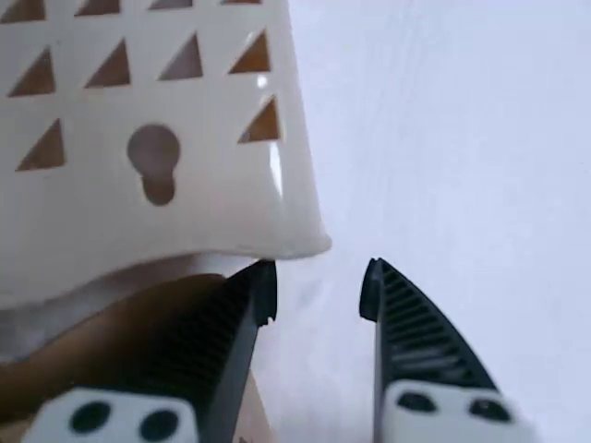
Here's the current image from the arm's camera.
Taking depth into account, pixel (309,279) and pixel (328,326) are 2.1 cm apart.
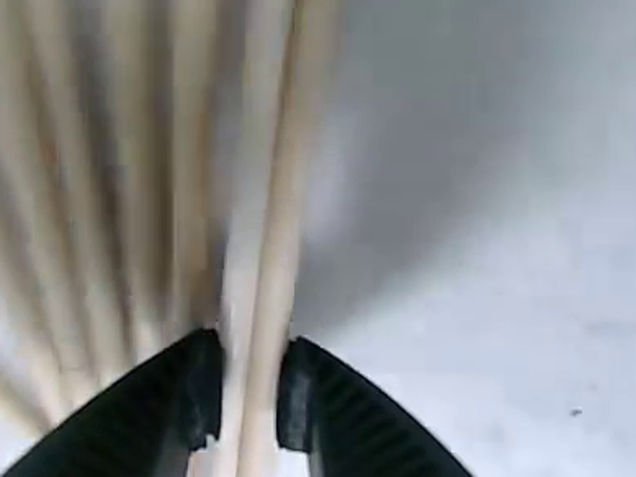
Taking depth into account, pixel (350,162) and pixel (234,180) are 1.9 cm apart.
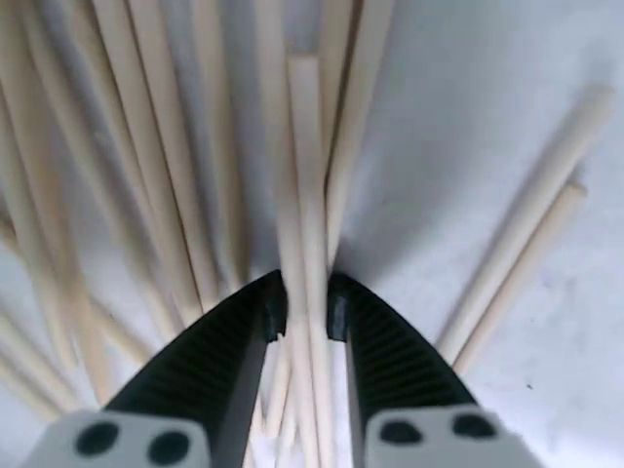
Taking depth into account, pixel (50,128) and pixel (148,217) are 3.1 cm apart.
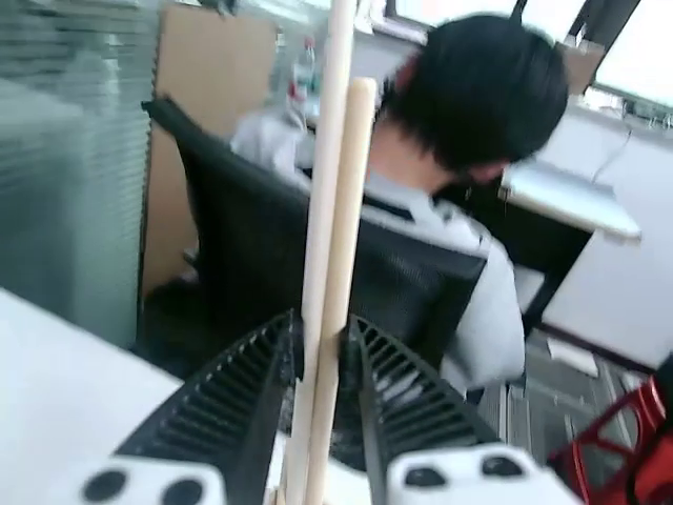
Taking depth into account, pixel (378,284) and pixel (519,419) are 148.2 cm apart.
